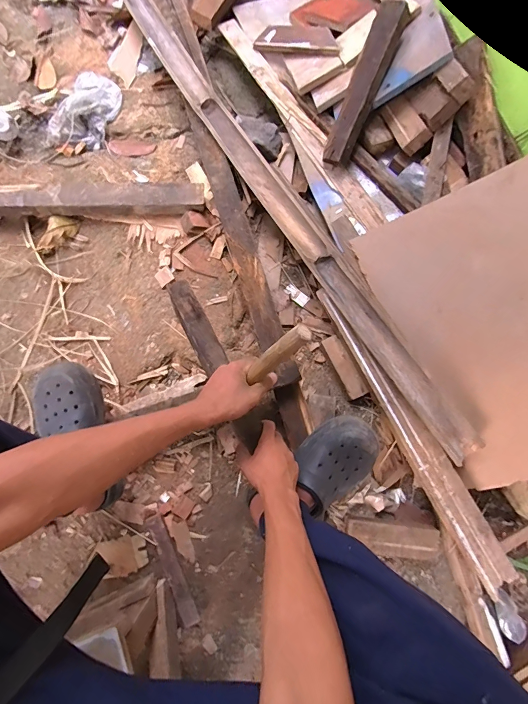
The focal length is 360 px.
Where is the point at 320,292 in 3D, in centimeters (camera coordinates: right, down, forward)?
(12.4, -13.3, 79.3)

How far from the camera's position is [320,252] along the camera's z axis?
0.787 metres

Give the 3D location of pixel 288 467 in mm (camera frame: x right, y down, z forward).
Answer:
(35, 173, 540)

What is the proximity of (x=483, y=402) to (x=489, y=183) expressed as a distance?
0.427m

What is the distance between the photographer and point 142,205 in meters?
0.848

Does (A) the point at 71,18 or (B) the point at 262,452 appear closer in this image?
(B) the point at 262,452

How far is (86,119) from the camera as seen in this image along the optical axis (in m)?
0.934

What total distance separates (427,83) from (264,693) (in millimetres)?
1031

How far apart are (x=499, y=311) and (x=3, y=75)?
1.409 meters

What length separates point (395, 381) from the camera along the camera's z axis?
0.713 m

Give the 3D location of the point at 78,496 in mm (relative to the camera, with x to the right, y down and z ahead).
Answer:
(-182, 141, 343)

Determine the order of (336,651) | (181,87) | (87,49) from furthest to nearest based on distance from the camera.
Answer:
(87,49), (181,87), (336,651)

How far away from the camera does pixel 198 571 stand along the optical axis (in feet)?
2.341

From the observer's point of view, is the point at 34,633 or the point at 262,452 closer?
the point at 34,633

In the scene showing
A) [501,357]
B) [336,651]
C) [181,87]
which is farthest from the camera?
[181,87]

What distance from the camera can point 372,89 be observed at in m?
0.769

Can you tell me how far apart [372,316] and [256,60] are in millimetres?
768

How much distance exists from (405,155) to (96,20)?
1019mm

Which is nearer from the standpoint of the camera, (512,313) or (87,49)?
(512,313)

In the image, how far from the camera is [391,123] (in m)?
0.837

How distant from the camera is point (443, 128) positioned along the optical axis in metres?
0.783

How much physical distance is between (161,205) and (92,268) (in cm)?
22.9

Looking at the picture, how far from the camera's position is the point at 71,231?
849mm
